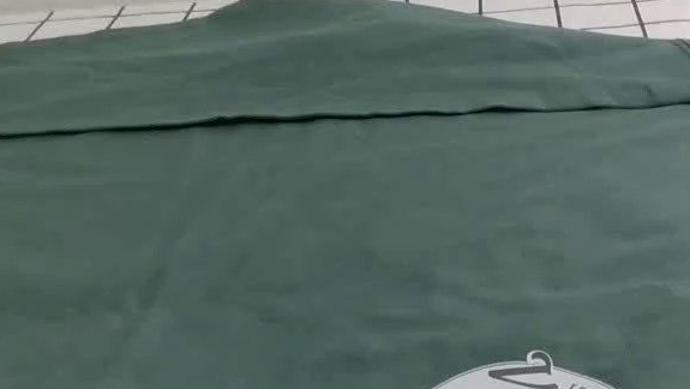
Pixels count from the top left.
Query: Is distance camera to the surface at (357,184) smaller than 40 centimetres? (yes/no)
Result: No.
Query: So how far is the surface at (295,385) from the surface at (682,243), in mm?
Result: 170 millimetres.
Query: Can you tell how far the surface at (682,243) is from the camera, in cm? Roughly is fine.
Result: 43 centimetres.
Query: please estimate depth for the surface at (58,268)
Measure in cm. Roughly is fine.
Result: 48 centimetres.
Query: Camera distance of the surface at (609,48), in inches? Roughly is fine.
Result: 24 inches.
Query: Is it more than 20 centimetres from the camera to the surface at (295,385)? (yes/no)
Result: Yes.
